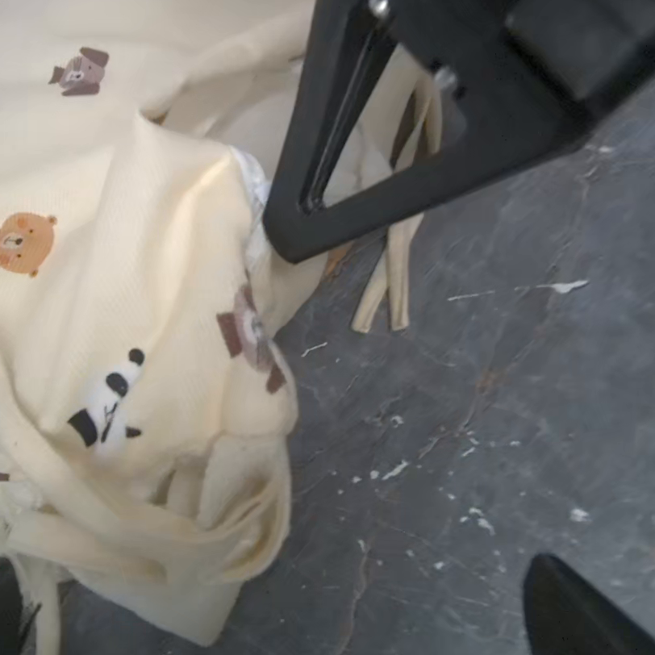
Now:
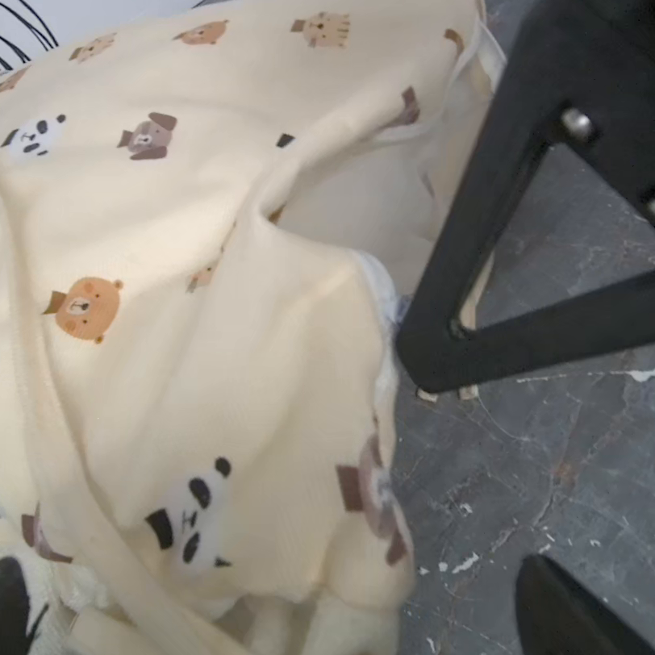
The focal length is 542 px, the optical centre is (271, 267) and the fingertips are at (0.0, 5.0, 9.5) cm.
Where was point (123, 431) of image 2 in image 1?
[48, 349]
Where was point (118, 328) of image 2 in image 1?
[51, 261]
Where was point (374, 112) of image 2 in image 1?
[279, 38]
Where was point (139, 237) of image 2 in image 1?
[70, 172]
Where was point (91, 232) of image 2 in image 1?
[21, 168]
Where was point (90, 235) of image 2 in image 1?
[20, 170]
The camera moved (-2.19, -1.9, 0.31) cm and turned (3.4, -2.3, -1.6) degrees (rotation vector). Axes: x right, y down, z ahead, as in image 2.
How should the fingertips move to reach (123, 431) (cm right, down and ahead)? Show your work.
In image 1: (48, 349)
Lens distortion: small, but non-square pixels can throw off triangulation
Depth ~ 15.9 cm
Right of the camera ~ -4.4 cm
Down from the camera ~ 4.5 cm
Offset = (right, down, depth) - fingertips = (-4.4, 4.5, 15.9) - (0.0, 5.0, 9.5) = (-4.4, -0.5, 6.4) cm
Would closing now pinch that exact spot? no
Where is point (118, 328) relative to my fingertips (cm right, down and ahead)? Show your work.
In image 1: (51, 261)
Lens distortion: small, but non-square pixels can throw off triangulation
Depth ~ 17.8 cm
Right of the camera = (x - centre x) * depth / focal length = (118 - 271) * 17.8 / 542 = -5.0 cm
Down from the camera = (y - centre y) * depth / focal length = (328 - 267) * 17.8 / 542 = 2.0 cm
Offset = (right, down, depth) - fingertips = (-5.0, 2.0, 17.8) - (0.0, 5.0, 9.5) = (-5.0, -3.0, 8.3) cm
Would closing now pinch that exact spot? no
